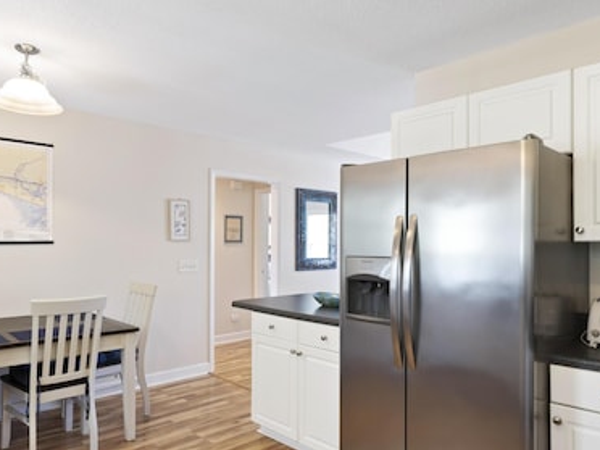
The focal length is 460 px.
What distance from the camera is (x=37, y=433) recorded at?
3027 millimetres

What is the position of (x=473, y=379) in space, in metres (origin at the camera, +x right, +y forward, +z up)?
(0.68, 1.88, -0.62)

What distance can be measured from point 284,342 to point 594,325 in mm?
1589

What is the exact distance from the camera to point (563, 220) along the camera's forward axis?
2.08 metres

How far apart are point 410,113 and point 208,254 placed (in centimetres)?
262

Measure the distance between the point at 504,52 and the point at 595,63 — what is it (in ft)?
1.83

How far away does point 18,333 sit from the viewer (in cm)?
276

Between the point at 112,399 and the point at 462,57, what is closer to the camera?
the point at 462,57

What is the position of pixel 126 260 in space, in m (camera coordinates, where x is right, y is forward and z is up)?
(-1.56, 4.01, -0.32)

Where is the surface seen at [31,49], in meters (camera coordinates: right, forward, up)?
(-1.54, 2.58, 1.00)

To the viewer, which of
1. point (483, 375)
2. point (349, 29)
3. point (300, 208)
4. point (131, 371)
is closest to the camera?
point (483, 375)

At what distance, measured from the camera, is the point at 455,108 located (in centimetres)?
260

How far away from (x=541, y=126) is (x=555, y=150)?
19 centimetres

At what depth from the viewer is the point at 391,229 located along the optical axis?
217cm

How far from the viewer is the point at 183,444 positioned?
2.93m

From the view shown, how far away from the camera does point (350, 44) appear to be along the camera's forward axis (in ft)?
8.77

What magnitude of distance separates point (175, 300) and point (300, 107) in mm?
2144

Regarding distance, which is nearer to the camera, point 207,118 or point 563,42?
point 563,42

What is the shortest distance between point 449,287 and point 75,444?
8.47 feet

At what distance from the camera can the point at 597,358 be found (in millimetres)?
1796

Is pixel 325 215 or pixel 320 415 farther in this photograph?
pixel 325 215

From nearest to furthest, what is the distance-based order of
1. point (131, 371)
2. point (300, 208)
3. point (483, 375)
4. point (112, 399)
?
point (483, 375), point (131, 371), point (112, 399), point (300, 208)

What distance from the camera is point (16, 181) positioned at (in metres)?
3.36
